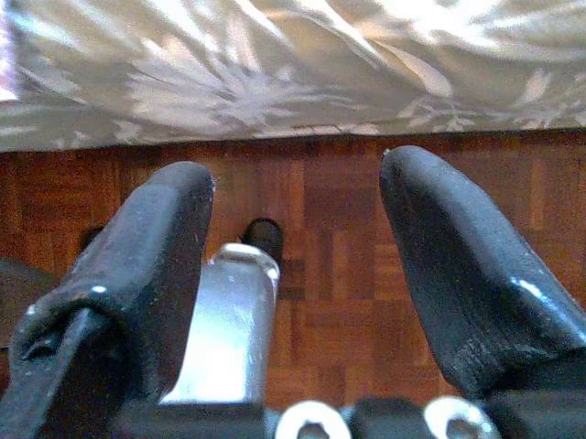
Operator: The point at (474, 19) — depth?
Robot: The range from the camera to the point at (474, 19) is 0.244 metres.
Operator: How far away does the point at (346, 157) sit from the point where this was shot?
Robot: The distance from the camera to the point at (346, 157) is 0.663 metres.
Operator: Could you work out the distance between the point at (515, 201) and the point at (3, 76)?
Robot: Measured in 3D, the distance from the point at (515, 201) to the point at (3, 76) is 0.750 metres.
Operator: Tell me how far into the scene the point at (479, 48) sits, measured from the camera.
Robot: In this image, the depth of the point at (479, 48) is roughly 0.261 metres.
Operator: I'm trying to figure out if the point at (515, 201) or the point at (291, 86) is closer to the camera. Which?
Robot: Of the point at (515, 201) and the point at (291, 86), nearest the camera position is the point at (291, 86).
